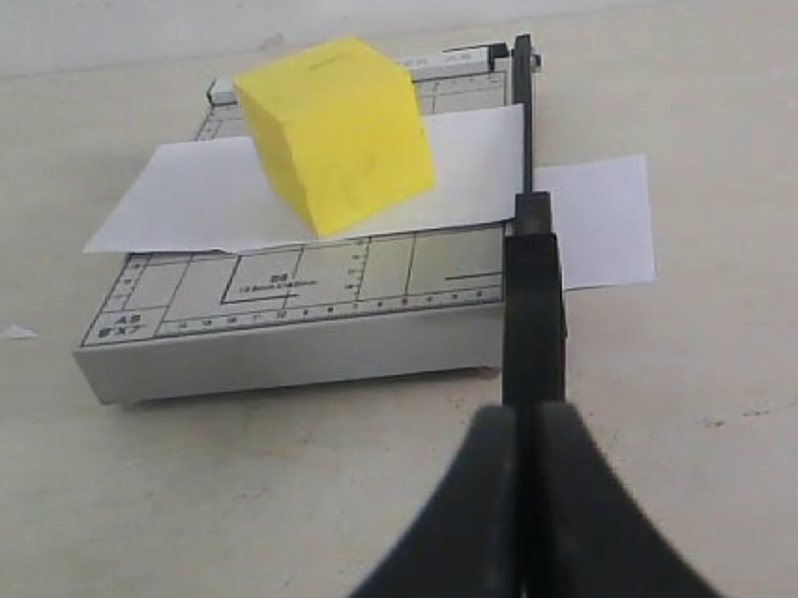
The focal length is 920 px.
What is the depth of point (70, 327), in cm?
44.6
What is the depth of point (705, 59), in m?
0.584
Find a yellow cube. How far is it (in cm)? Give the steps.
Location: (334, 132)
Edges: (309, 47), (371, 216)
Apparent span = sqrt((371 - 309)**2 + (216 - 47)**2) = 180 px
Physical span ~ 8.3 cm
Distance from the camera = focal length * physical span / apparent span = 920 * 8.3 / 180 = 42.4 cm
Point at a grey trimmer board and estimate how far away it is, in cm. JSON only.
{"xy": [289, 282], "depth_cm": 39.0}
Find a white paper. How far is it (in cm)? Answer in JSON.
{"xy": [195, 188], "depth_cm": 46.0}
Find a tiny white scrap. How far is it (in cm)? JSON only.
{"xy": [17, 332], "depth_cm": 44.7}
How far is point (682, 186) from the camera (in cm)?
47.6
